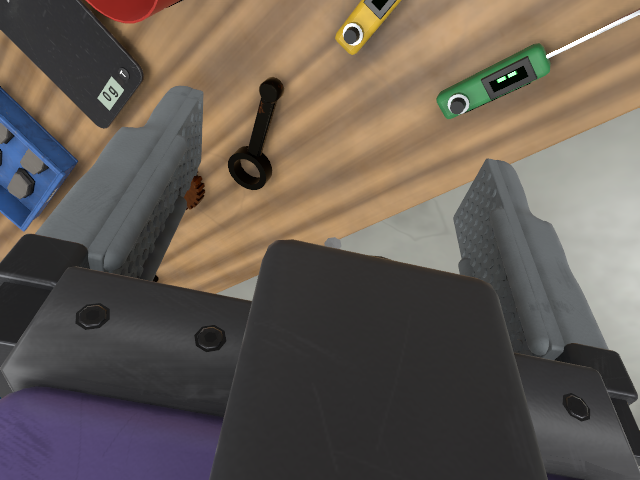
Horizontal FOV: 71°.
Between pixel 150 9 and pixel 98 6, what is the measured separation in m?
0.045

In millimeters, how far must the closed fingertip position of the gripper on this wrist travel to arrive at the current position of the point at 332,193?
493

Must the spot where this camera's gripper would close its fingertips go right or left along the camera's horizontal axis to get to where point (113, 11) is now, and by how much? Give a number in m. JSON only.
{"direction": "left", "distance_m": 0.201}

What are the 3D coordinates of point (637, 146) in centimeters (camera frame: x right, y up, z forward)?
(91.6, 27.0, 128.6)

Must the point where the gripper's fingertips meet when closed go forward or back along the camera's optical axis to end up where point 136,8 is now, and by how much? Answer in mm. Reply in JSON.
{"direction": "forward", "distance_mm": 275}

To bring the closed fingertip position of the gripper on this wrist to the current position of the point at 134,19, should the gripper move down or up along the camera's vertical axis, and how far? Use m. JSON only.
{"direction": "up", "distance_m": 0.174}

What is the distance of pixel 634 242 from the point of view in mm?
1477

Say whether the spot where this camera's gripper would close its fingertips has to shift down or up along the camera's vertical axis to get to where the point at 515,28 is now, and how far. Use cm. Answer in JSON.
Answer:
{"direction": "up", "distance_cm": 17.3}

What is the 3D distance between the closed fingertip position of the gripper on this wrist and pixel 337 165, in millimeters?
461

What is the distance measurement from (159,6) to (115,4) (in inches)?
2.49

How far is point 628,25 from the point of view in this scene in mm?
390

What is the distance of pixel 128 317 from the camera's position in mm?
68

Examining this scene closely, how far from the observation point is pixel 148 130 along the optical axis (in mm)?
119

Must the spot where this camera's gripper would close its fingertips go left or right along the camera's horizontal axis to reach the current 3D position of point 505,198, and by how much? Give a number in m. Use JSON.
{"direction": "right", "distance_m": 0.049}

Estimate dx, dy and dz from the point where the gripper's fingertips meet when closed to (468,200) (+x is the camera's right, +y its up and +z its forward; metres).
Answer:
(0.046, -0.014, 0.001)

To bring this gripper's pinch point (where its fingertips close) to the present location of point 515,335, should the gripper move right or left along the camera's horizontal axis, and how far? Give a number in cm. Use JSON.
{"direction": "right", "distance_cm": 4.2}

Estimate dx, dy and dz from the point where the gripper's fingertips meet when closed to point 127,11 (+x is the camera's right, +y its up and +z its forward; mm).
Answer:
(-190, 189, 269)

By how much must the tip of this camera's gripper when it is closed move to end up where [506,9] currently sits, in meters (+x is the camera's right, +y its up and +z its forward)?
(0.168, 0.188, 0.262)

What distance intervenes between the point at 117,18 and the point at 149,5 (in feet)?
0.134

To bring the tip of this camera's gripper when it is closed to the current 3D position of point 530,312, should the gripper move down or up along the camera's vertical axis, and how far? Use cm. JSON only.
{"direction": "down", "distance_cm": 4.5}
